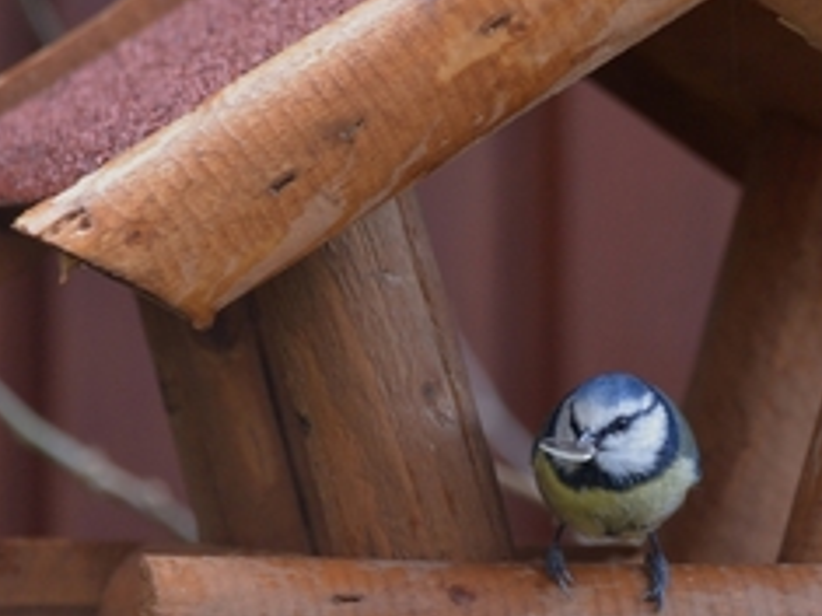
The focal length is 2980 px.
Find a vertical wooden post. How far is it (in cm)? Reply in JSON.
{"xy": [771, 341], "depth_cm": 119.3}
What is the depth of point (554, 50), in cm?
95.6
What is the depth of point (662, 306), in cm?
153.7
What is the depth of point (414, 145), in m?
0.942
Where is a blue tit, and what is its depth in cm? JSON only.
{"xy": [617, 470], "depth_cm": 103.8}
